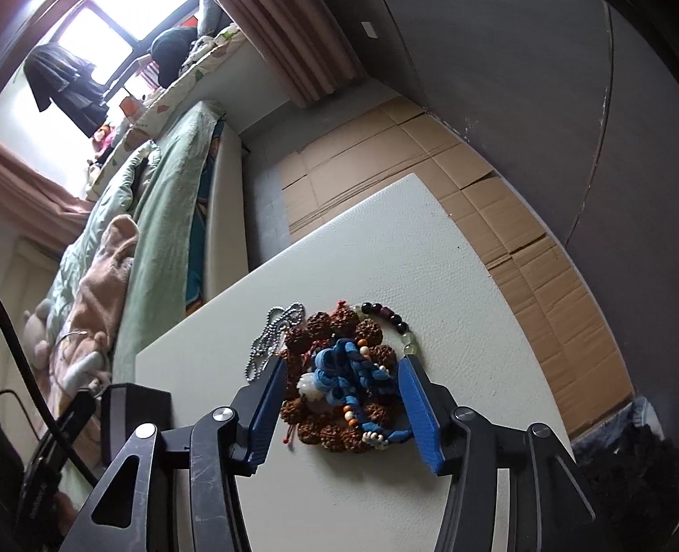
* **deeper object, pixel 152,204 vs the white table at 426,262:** pixel 152,204
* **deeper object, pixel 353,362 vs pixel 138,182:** pixel 138,182
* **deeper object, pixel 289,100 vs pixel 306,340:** pixel 289,100
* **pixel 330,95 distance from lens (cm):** 131
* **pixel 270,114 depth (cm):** 137
